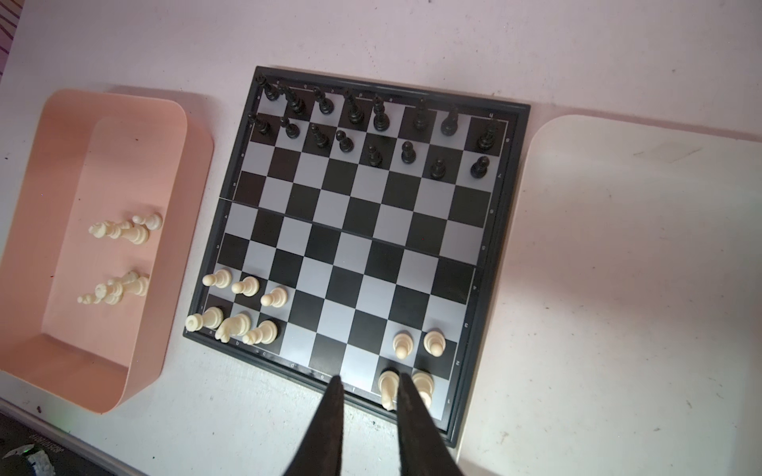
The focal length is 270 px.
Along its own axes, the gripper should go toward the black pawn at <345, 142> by 2 cm to the left and 5 cm up.
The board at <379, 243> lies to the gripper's right.
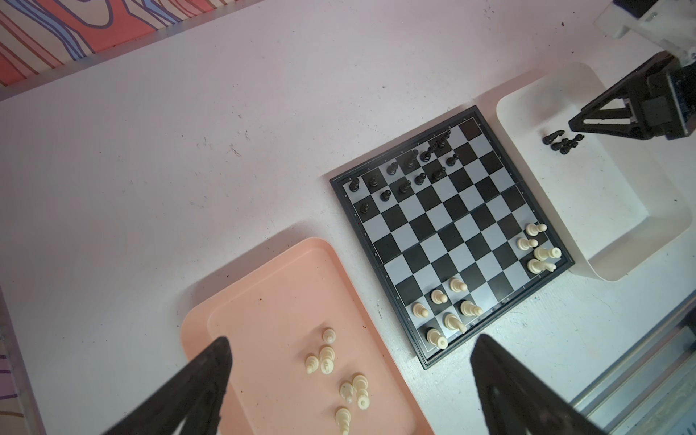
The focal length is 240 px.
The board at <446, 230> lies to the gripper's right.
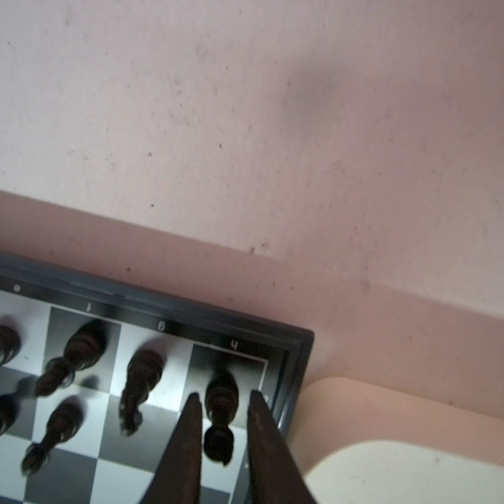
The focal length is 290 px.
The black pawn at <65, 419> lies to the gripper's left.
